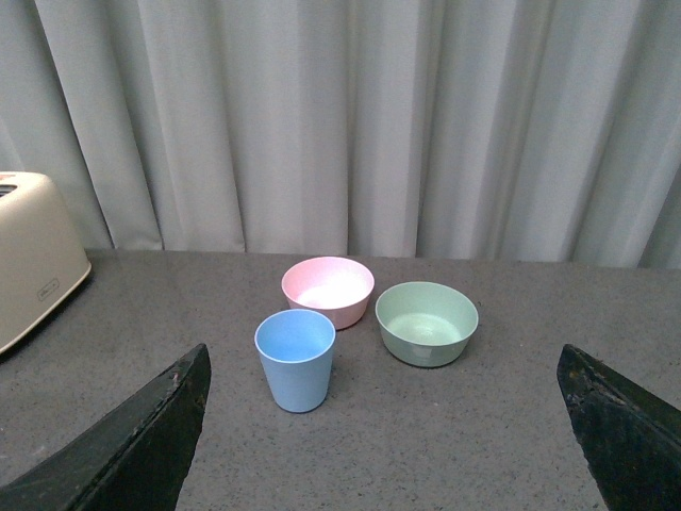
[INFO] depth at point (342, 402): 439 mm
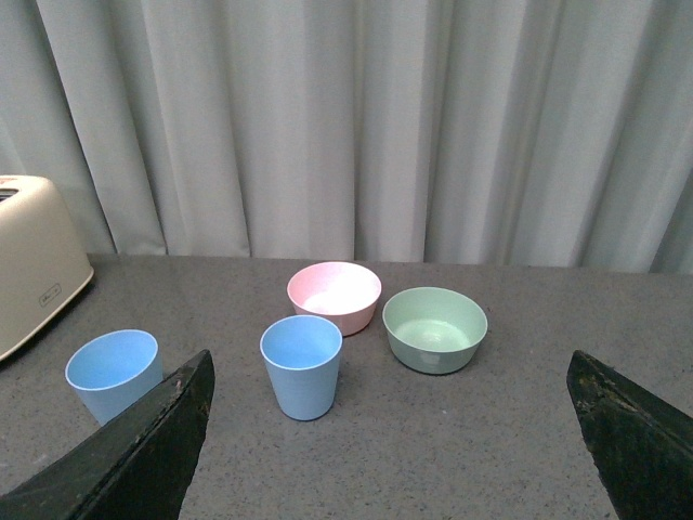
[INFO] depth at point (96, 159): 613 mm
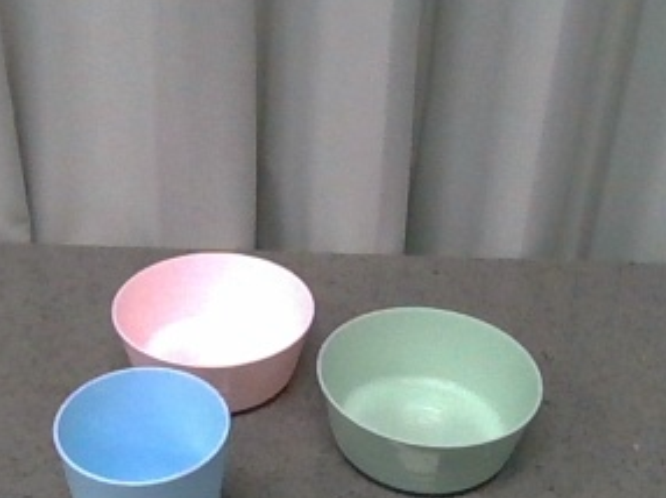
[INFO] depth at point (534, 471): 509 mm
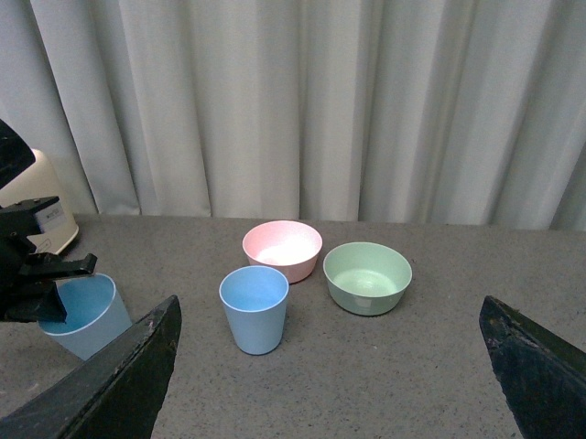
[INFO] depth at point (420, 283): 535 mm
